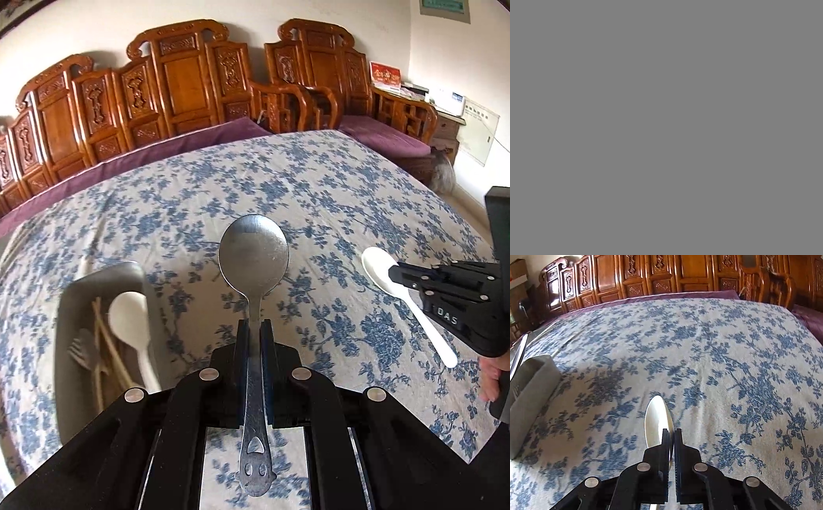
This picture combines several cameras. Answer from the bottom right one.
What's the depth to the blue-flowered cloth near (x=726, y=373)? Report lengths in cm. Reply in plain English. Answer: Relative to the camera, the blue-flowered cloth near (x=726, y=373) sits at a depth of 23.3 centimeters.
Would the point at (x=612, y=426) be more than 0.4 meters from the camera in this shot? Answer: no
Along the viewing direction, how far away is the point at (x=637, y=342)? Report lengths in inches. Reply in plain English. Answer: The distance between the lens and the point at (x=637, y=342) is 13.2 inches.
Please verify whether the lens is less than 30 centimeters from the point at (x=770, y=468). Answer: yes
